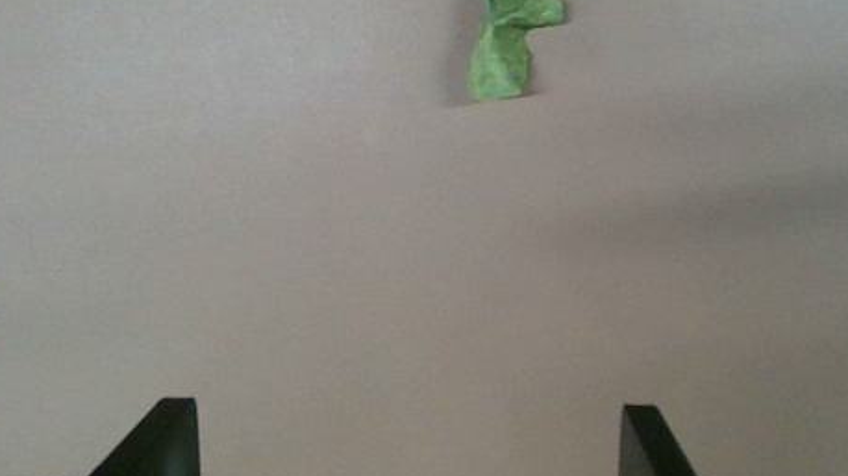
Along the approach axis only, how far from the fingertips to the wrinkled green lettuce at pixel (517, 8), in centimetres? 38.8 centimetres or so.
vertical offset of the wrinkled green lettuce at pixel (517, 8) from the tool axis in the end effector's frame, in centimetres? Move 14.9 centimetres up.
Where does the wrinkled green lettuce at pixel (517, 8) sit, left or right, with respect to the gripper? Right, that's it.
